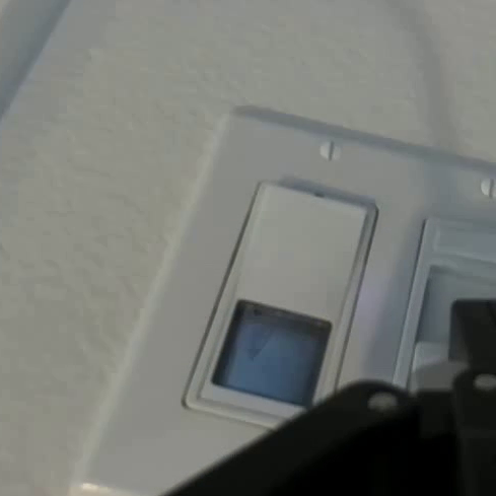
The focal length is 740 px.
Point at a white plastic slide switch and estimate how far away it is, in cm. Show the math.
Pixel: (282, 316)
Opposite edges: (222, 293), (349, 322)
Span in pixels = √((349 − 222)² + (322 − 293)²) = 130 px
Physical span ≈ 3.3 cm
Distance = focal length × physical span ÷ span in pixels = 740 × 3.3 ÷ 130 = 18.8 cm
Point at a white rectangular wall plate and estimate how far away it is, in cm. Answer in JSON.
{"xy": [485, 220], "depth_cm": 20.6}
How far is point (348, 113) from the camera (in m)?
0.226
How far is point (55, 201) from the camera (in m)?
0.199
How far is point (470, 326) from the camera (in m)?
0.152
